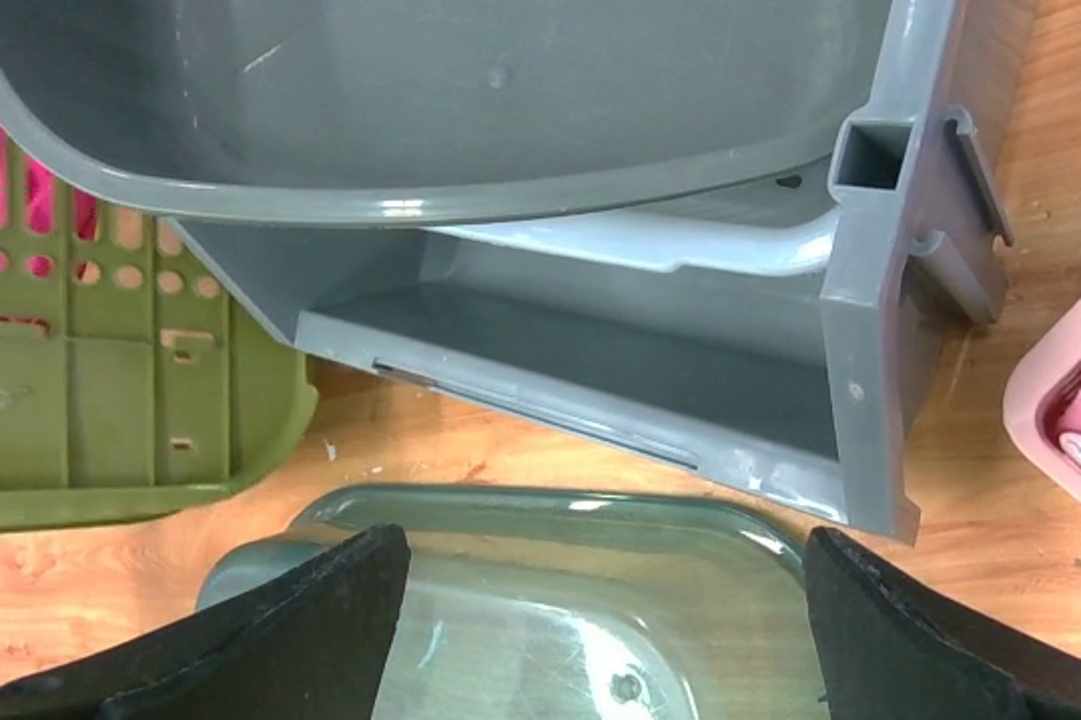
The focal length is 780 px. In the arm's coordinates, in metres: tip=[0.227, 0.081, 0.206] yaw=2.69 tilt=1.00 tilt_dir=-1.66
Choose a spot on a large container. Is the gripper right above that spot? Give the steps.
Large container: at (777, 388)
Going straight down, the gripper lands at: (787, 519)
Gap right in the picture ~ -0.019 m
Gap up in the picture ~ 0.048 m
Picture right, in the arm's axes = (cos(yaw), sin(yaw)) = (cos(2.69), sin(2.69)) = (-0.900, 0.436)
Picture up, in the arm's axes = (-sin(yaw), cos(yaw)) = (-0.436, -0.900)
Move = gap right * picture right + gap up * picture up = -0.019 * (-0.900, 0.436) + 0.048 * (-0.436, -0.900) = (-0.004, -0.051) m
Goal = tip + move = (0.227, 0.081) + (-0.004, -0.051) = (0.223, 0.030) m
Distance to move = sqrt((-0.004)**2 + (-0.051)**2) = 0.051 m
Lined up (within 0.02 m)? 0.051 >= 0.02, so no
